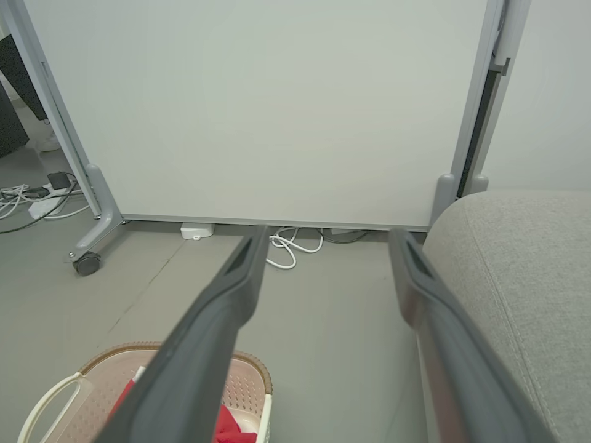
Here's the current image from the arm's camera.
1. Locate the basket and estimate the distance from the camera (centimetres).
(92, 381), 46.6 centimeters
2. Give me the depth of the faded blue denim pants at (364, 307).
no faded blue denim pants visible
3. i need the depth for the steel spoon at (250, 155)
not in frame
